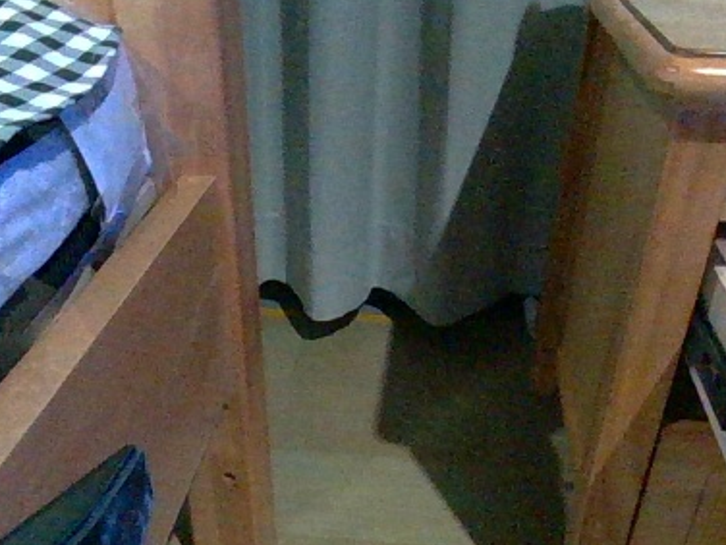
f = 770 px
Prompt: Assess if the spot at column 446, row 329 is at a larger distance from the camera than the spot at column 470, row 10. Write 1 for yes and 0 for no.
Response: 1

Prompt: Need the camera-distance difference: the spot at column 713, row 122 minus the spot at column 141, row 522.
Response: Approximately 0.298 m

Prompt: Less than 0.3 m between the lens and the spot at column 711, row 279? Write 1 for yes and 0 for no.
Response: 0

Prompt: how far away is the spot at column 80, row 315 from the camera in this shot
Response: Approximately 0.337 m

